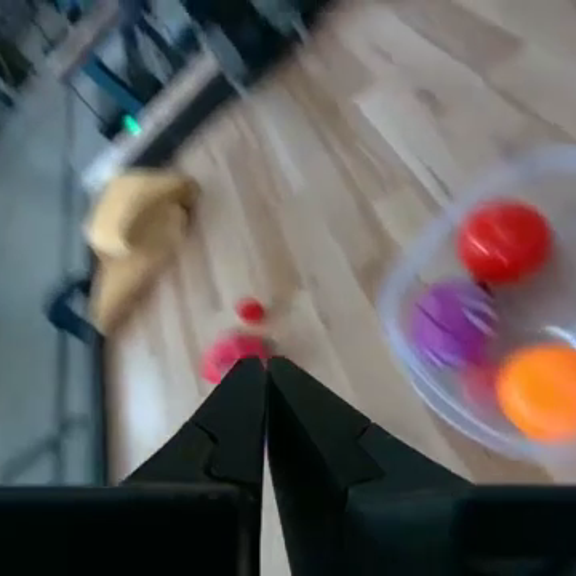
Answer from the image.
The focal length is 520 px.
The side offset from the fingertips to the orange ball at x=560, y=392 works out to 153 millimetres right.
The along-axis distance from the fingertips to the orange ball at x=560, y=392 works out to 123 millimetres.
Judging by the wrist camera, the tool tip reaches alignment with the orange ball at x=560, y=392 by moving down.
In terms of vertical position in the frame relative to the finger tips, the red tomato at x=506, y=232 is further up.
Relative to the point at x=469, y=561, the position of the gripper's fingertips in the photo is higher.
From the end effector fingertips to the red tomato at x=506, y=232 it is 257 millimetres.
